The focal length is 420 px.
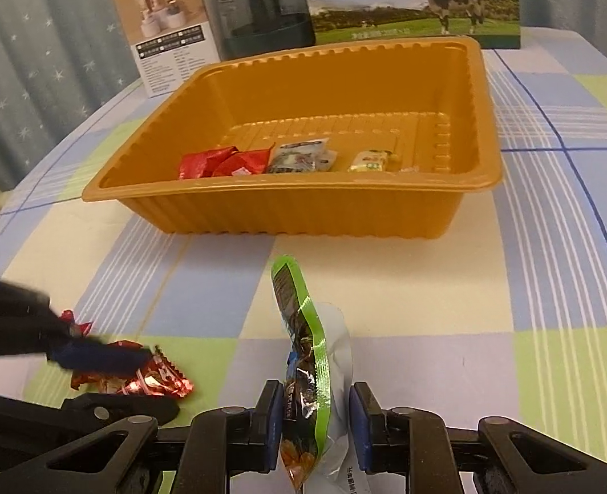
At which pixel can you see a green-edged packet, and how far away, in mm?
(309, 351), 137 mm

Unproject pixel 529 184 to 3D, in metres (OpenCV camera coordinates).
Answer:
(0.160, -0.048, 0.273)

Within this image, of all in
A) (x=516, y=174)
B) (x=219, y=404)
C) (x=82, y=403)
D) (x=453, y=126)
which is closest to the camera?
(x=82, y=403)

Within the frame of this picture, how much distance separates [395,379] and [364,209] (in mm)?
97

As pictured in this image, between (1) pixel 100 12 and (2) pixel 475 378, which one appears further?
(1) pixel 100 12

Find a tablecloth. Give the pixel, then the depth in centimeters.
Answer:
[602, 294], 19.2 centimeters

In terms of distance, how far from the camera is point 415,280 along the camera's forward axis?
234 millimetres

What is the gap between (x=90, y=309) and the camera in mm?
284

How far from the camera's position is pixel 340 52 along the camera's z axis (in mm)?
354

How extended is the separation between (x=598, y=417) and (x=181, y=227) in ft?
0.953

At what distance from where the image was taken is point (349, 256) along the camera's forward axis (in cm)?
26.0

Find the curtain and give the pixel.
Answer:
(4, 9)

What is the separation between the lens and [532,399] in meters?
0.165

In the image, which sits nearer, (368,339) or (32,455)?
(32,455)

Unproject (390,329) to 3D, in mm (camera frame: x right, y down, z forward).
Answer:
(45, 42, 214)

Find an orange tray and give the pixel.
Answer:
(481, 123)

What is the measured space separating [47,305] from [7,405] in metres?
0.078

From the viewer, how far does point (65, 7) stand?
28.89 inches

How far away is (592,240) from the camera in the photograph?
22.2 cm

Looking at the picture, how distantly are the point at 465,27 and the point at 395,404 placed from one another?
494mm

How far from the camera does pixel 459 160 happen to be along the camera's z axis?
0.865ft
